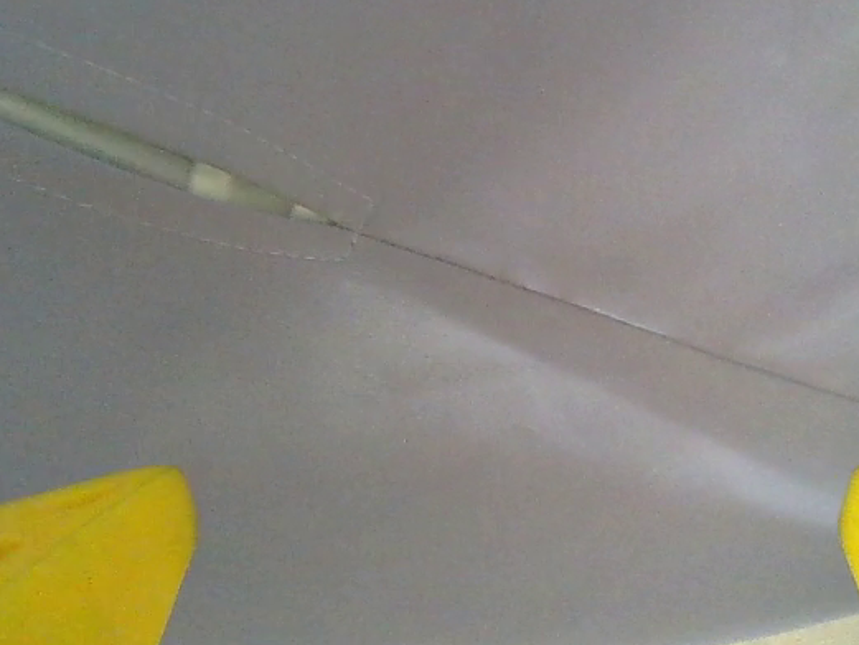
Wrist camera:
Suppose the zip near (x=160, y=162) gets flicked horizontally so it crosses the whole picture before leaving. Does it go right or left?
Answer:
right
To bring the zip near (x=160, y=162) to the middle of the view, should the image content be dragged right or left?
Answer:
right
